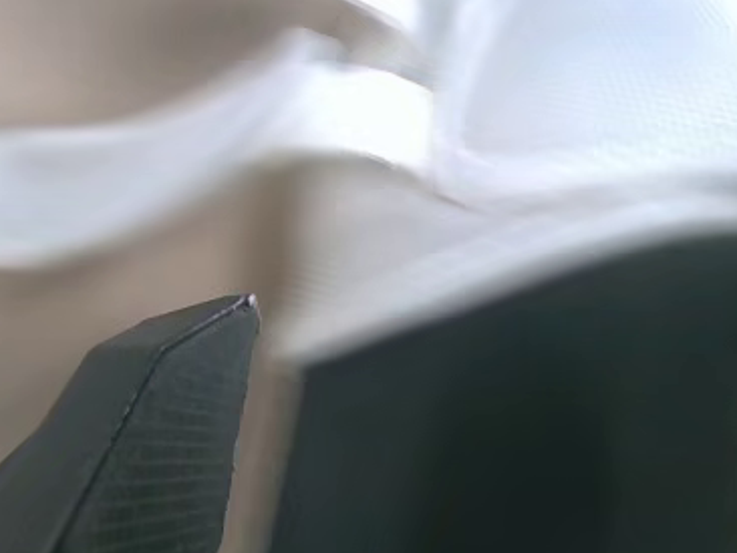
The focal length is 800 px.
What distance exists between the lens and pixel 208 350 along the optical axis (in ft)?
0.286

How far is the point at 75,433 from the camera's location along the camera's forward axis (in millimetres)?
66

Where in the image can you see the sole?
(506, 507)

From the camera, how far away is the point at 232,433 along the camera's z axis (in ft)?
0.297

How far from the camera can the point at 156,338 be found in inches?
3.11

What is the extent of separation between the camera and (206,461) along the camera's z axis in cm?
8.2

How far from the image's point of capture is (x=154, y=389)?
0.074 metres

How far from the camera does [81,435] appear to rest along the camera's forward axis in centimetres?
6.6

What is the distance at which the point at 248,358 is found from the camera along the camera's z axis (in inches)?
3.93
